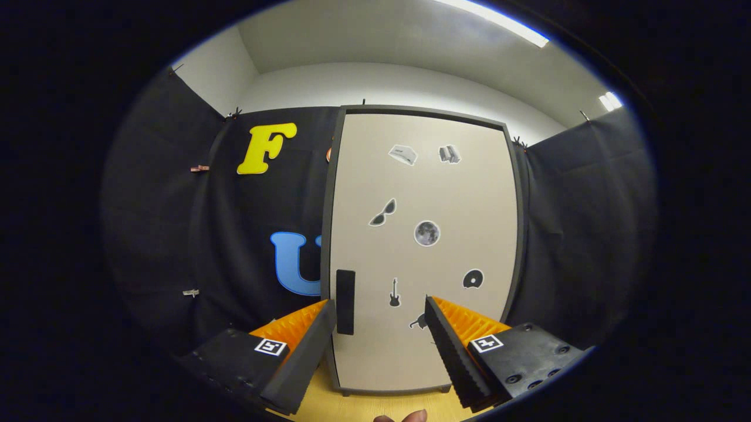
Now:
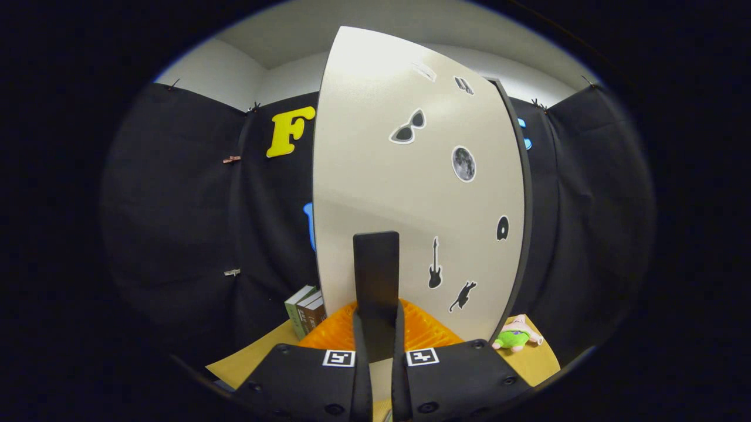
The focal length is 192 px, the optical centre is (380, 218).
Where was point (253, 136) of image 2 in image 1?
[225, 146]
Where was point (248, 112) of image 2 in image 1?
[227, 118]
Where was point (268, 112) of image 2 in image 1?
[247, 122]
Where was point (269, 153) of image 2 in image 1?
[240, 169]
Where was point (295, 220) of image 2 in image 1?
[260, 249]
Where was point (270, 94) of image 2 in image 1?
[254, 102]
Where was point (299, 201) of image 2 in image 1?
[268, 230]
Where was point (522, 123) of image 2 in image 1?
hidden
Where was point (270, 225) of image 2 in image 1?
[232, 249]
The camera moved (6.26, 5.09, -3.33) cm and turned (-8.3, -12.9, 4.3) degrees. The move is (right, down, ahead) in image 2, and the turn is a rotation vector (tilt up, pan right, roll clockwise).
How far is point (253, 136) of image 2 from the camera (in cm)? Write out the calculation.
Match in image 1: (225, 146)
Lens distortion: too large to triangulate
Depth ≈ 84.9 cm
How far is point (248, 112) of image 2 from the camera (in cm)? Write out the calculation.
Match in image 1: (227, 118)
Lens distortion: too large to triangulate
Depth ≈ 82.7 cm
